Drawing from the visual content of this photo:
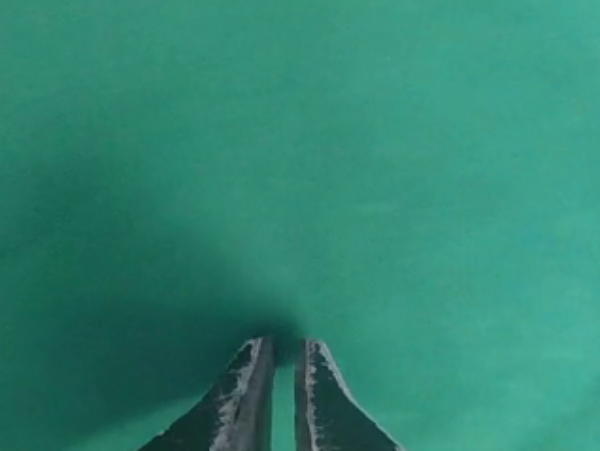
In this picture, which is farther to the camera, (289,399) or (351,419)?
(289,399)

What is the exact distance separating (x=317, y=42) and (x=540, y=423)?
5.05 inches

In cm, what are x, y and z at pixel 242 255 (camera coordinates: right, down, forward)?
(-1.1, 0.6, 14.0)

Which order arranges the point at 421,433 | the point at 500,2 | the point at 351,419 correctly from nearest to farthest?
the point at 351,419 < the point at 500,2 < the point at 421,433

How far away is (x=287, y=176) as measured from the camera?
13.8 cm

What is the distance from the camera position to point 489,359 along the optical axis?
0.181 m

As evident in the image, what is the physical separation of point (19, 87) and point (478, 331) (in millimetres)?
115

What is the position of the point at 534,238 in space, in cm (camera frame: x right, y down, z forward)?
(5.6, 0.3, 17.3)

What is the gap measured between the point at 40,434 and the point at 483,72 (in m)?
0.109

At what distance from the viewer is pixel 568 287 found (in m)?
0.184

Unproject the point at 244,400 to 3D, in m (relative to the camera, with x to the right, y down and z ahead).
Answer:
(-0.008, 0.026, 0.109)

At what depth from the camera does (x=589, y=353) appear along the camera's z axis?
19.9cm

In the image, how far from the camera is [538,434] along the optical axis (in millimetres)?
202

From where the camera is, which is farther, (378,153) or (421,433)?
(421,433)

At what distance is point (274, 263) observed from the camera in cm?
14.4

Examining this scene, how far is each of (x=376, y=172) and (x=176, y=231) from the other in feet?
0.135

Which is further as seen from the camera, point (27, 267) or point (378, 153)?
point (378, 153)

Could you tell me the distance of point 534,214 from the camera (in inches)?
6.68

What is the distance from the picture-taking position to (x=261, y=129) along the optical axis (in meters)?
0.132

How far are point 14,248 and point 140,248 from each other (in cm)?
2.1

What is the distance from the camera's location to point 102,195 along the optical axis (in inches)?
4.88

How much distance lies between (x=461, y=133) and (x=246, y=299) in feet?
0.183

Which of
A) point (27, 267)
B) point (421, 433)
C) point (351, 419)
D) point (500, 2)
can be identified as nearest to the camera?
point (351, 419)
